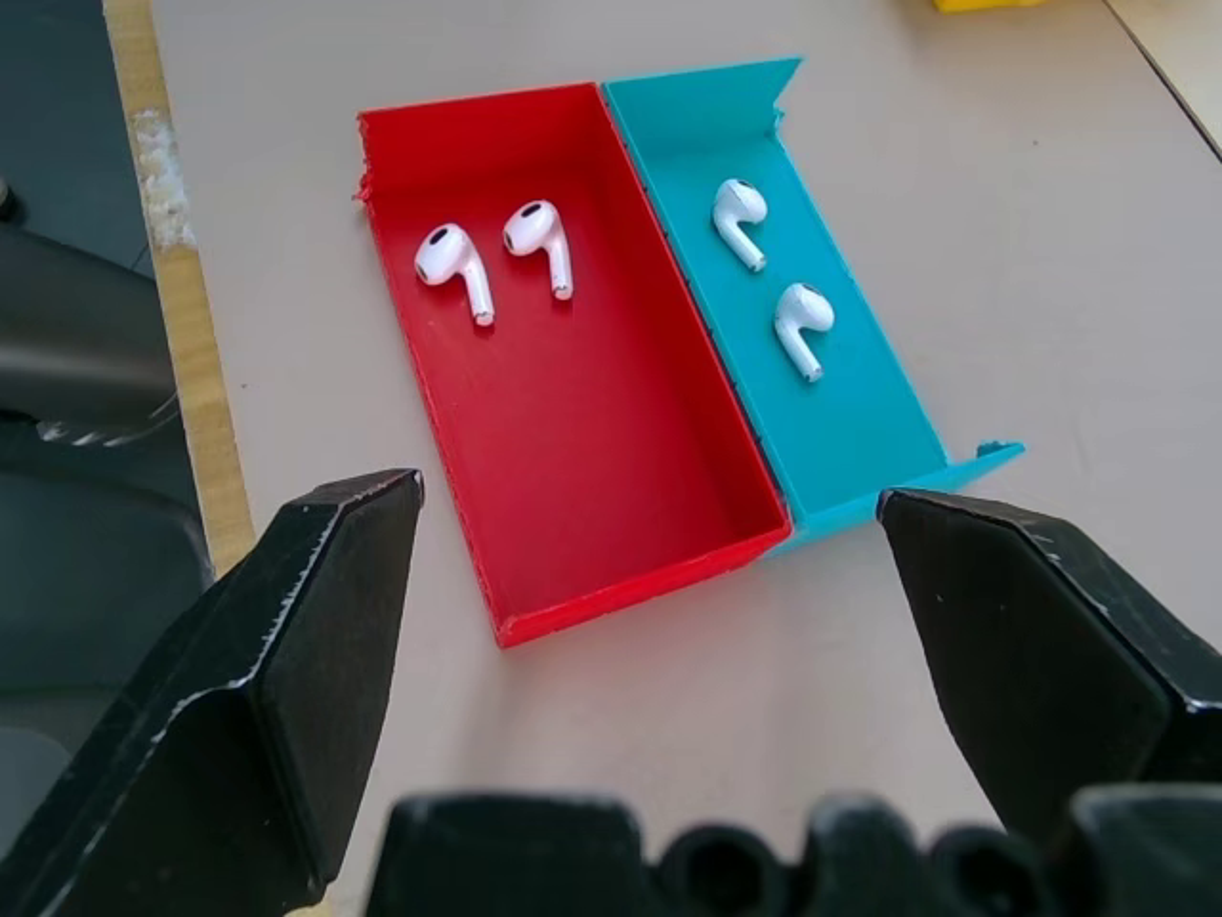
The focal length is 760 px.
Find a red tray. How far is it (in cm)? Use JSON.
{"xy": [613, 486], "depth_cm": 21.9}
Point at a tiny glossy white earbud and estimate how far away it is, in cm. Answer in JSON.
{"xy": [799, 310], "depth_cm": 25.5}
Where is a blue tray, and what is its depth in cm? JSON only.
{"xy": [846, 438], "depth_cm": 24.6}
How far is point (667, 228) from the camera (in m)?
0.242
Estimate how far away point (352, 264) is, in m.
0.234
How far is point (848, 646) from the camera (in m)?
0.217
